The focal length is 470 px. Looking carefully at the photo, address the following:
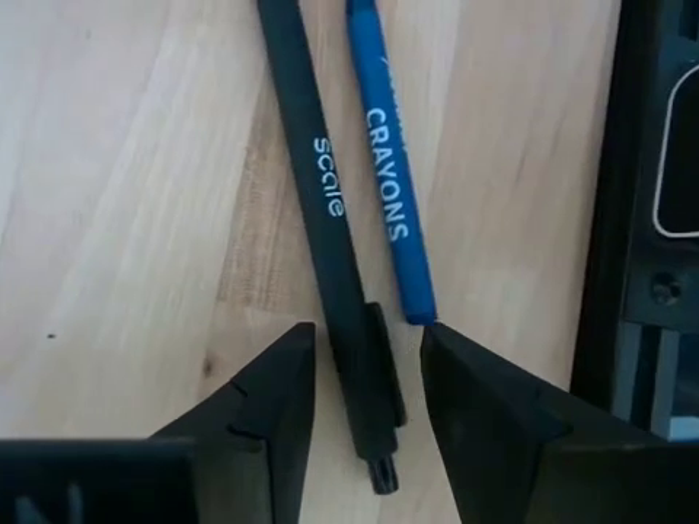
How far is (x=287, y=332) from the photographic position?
0.099m

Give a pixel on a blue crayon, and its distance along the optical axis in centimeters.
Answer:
[389,173], 11.1 centimeters

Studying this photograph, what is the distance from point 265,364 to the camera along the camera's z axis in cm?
8.2

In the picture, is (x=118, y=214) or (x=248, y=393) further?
(x=118, y=214)

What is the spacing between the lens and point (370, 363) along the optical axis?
106 millimetres

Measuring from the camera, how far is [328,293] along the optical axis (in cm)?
10.7

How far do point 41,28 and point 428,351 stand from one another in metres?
0.110

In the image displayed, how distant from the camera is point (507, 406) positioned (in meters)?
0.067

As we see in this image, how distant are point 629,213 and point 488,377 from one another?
77 mm

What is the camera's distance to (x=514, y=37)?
13.0cm

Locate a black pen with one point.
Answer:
(332,232)

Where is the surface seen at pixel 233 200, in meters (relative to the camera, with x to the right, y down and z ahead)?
(-0.027, -0.014, 0.108)

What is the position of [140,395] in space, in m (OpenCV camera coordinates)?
(-0.046, 0.029, 0.100)

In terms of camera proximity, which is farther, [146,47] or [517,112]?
[517,112]

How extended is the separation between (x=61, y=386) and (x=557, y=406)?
95mm

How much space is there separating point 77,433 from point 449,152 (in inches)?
4.28

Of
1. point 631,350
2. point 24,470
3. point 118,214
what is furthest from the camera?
point 631,350

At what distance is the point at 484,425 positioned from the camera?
0.238ft

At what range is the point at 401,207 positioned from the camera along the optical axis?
0.111 metres
